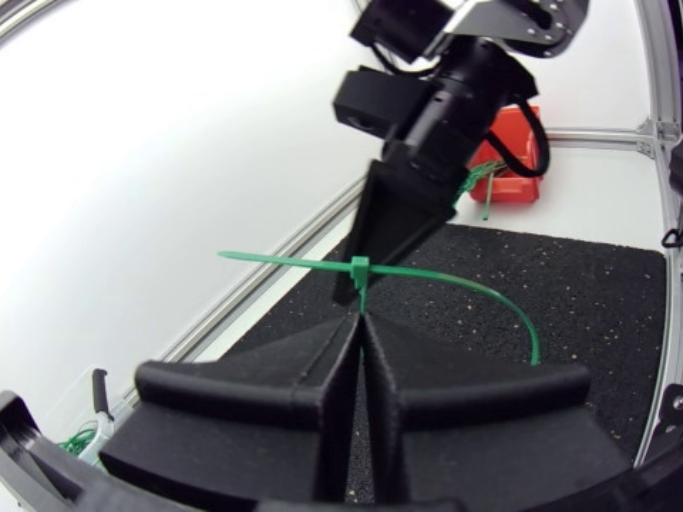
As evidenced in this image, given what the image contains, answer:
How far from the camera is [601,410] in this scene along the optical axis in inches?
8.24

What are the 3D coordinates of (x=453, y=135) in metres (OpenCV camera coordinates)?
(0.062, -0.066, 0.162)

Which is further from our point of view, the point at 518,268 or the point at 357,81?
the point at 518,268

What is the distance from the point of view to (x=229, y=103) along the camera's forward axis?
1.919 ft

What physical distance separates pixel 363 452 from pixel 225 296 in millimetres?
451

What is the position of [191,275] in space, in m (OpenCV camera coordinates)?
(-0.303, 0.042, 0.603)

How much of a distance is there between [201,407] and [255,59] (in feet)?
2.40

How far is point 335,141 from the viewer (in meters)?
0.78

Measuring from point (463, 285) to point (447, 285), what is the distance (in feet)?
0.09

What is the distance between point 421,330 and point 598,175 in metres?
0.47

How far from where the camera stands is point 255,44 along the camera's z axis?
1.910 ft

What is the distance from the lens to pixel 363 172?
85.4cm

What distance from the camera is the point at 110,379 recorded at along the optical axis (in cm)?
50.0

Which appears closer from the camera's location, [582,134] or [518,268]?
[518,268]

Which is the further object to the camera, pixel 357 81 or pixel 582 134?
pixel 582 134

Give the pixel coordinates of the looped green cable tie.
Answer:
(490, 290)

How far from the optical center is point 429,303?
1.423 feet

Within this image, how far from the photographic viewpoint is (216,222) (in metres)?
0.62
